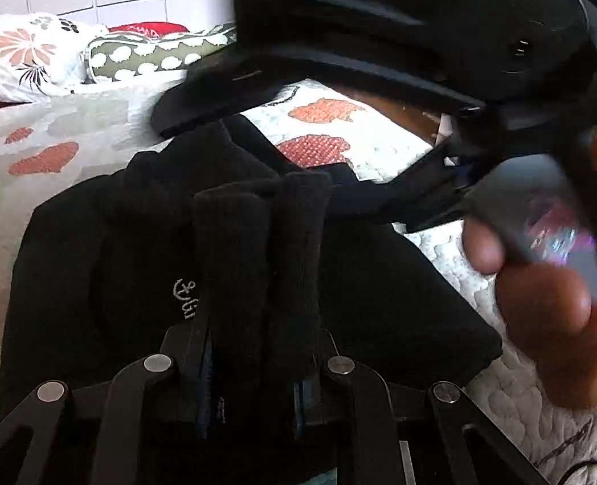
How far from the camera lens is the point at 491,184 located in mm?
89

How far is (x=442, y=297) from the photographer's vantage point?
0.18 meters

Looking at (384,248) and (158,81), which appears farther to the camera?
(158,81)

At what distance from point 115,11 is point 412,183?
2.20 metres

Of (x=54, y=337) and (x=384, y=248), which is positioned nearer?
(x=54, y=337)

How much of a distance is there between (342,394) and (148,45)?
751 millimetres

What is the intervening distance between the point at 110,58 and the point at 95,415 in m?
0.73

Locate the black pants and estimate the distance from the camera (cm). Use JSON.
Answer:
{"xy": [148, 292], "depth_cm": 14.6}

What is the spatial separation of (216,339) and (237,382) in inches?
0.52

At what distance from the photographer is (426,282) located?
184mm

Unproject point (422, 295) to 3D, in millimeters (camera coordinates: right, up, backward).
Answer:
(66, -28, -176)

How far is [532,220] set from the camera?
0.09 m

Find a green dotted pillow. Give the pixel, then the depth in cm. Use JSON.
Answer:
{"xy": [159, 56], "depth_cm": 60.9}

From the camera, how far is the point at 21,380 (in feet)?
0.35

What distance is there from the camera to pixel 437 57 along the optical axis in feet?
0.24

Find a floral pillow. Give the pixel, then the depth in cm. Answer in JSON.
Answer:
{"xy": [5, 53], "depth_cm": 44.9}

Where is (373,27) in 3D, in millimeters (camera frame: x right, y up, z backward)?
(19, 47, -67)

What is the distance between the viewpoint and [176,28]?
1121mm

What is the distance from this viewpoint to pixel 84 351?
0.12 meters

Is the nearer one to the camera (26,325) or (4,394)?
(4,394)
